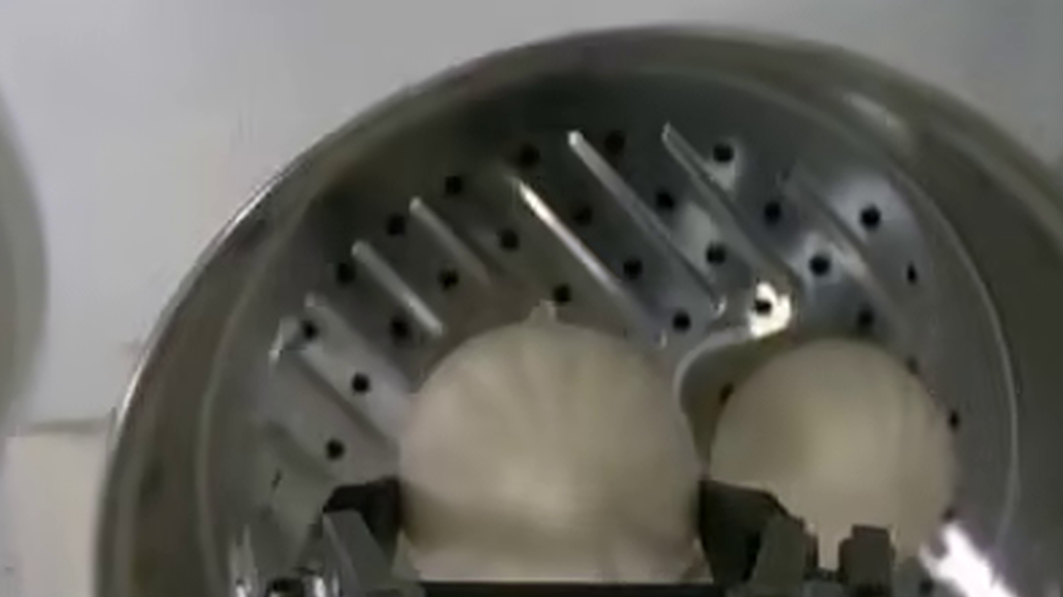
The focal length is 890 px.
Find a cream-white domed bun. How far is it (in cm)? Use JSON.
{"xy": [831, 435], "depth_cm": 26.7}
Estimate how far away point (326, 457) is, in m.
0.30
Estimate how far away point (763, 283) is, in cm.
29.6
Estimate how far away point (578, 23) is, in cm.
41.6
